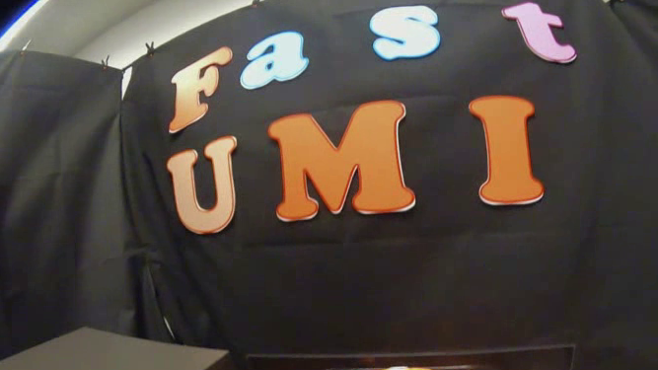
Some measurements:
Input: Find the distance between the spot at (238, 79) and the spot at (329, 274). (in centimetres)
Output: About 80.4 centimetres.
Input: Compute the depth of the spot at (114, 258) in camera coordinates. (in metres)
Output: Its depth is about 0.956 metres.
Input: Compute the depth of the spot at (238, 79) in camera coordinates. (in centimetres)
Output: I'd say 102.0 centimetres.
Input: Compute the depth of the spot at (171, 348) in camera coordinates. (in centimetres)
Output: Looks like 37.5 centimetres.
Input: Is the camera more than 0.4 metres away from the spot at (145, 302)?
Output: Yes
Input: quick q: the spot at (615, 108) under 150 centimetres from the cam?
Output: Yes
